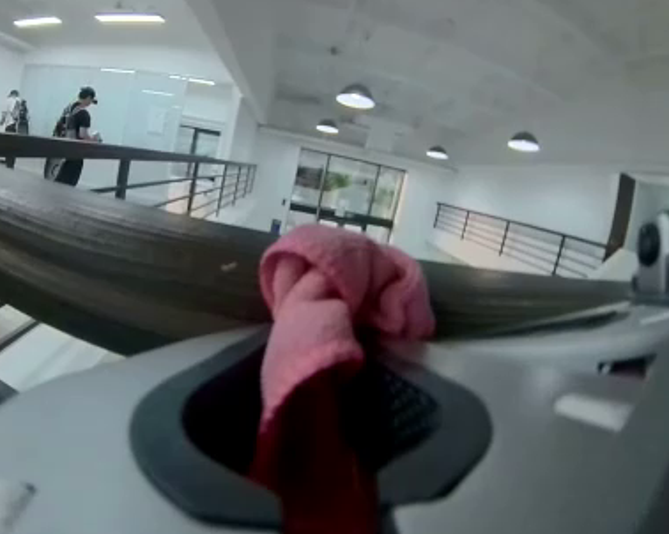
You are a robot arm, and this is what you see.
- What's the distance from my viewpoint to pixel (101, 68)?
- Approx. 2836 mm
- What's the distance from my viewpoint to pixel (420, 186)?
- Approx. 8136 mm
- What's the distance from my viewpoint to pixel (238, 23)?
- Approx. 1678 mm
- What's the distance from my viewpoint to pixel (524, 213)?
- Approx. 5211 mm
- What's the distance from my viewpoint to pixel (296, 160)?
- Approx. 7027 mm
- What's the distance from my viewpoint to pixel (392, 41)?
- Approx. 3317 mm
